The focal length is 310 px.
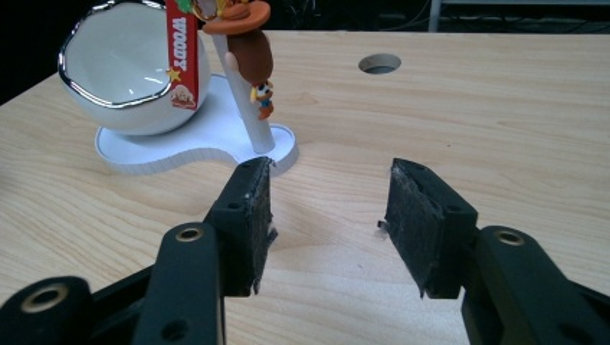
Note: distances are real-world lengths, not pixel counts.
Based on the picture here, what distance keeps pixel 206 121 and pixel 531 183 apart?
0.966 feet

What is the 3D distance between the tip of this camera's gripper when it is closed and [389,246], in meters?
0.116

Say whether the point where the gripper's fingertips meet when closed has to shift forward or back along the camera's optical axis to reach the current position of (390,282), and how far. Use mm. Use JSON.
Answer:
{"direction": "forward", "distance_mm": 80}

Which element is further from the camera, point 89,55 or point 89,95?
point 89,55

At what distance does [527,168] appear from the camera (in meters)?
0.233

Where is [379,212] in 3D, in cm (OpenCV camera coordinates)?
(5.5, 2.9, 22.9)

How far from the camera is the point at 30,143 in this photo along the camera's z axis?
39.3cm

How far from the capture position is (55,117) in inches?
16.92

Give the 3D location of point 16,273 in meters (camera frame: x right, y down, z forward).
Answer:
(-0.230, 0.081, 0.249)

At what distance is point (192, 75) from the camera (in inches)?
8.13

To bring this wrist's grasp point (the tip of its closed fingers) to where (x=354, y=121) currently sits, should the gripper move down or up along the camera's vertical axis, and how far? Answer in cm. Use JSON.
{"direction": "up", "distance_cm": 5.6}

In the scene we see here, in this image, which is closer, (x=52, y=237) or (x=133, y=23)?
(x=52, y=237)

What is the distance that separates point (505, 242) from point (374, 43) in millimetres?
394

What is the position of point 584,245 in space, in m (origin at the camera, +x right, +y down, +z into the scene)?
(0.169, 0.044, 0.188)

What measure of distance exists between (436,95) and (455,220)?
0.275m

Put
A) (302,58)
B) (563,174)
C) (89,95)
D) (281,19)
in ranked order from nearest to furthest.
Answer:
(563,174), (89,95), (302,58), (281,19)

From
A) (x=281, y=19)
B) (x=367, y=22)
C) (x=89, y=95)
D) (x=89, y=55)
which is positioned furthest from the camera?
(x=367, y=22)

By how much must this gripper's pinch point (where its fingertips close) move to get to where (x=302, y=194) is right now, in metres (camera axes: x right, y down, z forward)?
(-0.010, 0.012, 0.141)

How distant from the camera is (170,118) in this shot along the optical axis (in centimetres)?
29.8

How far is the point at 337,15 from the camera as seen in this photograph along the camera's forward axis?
192.0 centimetres

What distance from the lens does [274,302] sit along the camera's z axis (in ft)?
0.644

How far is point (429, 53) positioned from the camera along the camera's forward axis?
37.0 centimetres

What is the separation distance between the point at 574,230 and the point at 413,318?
11.9 cm

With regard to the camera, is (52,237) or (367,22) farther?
(367,22)

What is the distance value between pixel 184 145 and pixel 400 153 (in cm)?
20.3

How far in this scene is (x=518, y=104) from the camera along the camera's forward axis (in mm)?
283

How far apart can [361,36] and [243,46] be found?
0.303m
